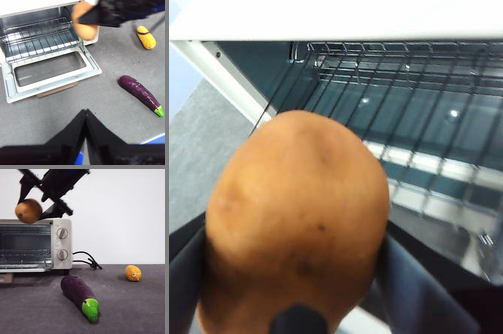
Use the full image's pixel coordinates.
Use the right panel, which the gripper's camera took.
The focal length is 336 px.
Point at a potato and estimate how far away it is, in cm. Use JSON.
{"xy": [299, 213], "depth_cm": 8.8}
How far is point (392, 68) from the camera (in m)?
0.338
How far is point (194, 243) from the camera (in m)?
0.103
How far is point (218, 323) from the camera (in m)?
0.100
